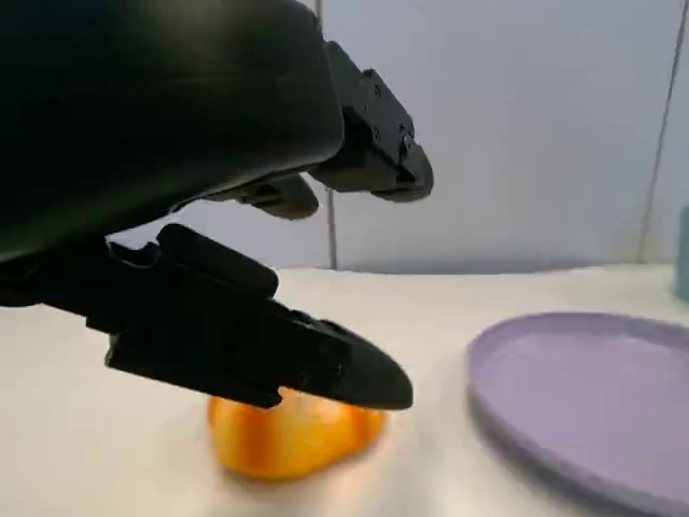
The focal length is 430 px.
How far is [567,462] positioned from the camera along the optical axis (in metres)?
0.20

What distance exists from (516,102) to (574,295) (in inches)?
8.91

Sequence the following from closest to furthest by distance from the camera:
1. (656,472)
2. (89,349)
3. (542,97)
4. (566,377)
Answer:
(656,472) → (566,377) → (89,349) → (542,97)

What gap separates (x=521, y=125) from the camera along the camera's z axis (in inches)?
19.23

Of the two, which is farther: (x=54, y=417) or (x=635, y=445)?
(x=54, y=417)

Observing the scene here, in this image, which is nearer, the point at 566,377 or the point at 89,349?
the point at 566,377

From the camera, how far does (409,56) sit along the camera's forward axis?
47.7cm

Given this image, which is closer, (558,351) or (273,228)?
(558,351)

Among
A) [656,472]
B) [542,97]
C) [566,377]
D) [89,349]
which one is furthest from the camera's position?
[542,97]

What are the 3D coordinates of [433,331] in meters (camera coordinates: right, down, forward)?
(0.074, 0.063, 0.379)

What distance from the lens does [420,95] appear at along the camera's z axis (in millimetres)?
489

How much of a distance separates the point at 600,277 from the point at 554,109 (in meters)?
0.20

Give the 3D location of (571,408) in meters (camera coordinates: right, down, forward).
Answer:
(0.135, 0.091, 0.258)

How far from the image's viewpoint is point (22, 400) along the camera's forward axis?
31.4 cm

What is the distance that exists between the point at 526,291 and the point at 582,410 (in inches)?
7.96

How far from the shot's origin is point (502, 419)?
23.2 centimetres

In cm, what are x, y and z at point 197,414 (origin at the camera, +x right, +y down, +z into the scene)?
(-10.5, 10.6, 28.9)

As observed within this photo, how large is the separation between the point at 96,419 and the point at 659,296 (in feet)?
1.66

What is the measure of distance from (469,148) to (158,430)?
0.43 m

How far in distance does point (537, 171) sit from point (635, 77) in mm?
139

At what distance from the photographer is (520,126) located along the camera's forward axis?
0.49 m

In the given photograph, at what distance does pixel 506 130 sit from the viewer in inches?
19.37

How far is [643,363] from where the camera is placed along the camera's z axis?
291 millimetres
